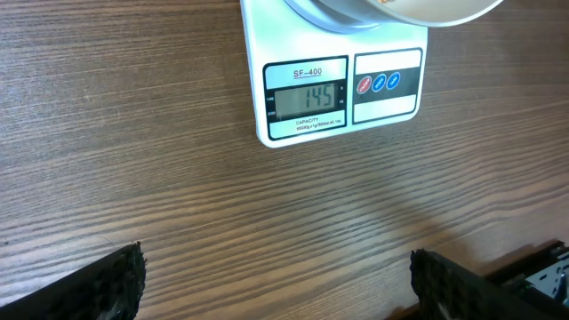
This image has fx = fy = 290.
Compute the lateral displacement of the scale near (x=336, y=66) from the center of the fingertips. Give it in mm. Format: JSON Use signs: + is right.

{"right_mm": 39}

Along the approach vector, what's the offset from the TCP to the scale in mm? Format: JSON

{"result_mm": 152}

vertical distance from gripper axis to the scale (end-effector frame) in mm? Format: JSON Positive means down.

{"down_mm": -40}

